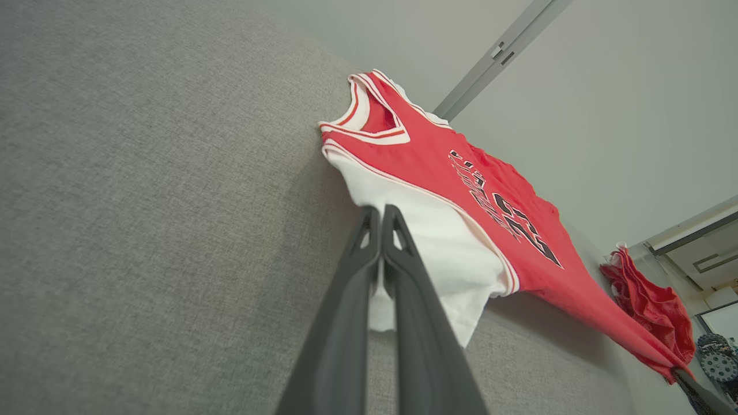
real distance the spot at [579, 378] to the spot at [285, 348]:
27.8 cm
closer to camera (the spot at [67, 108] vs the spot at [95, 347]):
The spot at [95, 347]
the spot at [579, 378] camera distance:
24.9 cm
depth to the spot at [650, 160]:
78.1 cm
